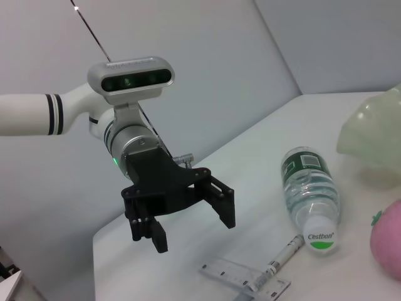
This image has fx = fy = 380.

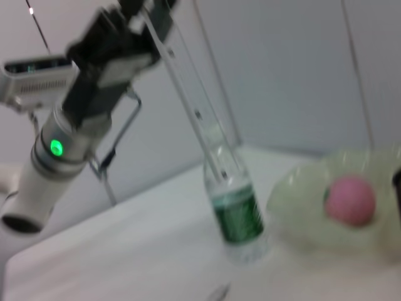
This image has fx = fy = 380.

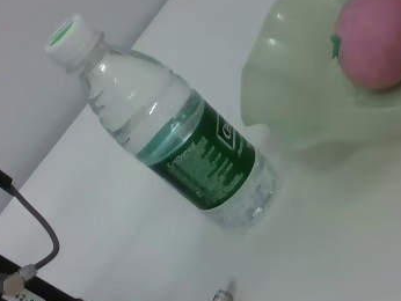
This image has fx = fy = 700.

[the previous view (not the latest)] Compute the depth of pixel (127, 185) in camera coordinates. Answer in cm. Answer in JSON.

{"answer_cm": 90.2}

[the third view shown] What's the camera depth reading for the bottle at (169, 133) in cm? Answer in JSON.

{"answer_cm": 44.3}

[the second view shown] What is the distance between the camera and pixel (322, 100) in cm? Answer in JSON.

{"answer_cm": 69.0}

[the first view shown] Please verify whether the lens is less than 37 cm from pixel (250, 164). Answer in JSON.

{"answer": false}

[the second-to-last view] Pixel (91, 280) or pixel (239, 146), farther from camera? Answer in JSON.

{"answer": "pixel (239, 146)"}

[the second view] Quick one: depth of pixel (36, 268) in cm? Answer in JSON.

{"answer_cm": 68.8}

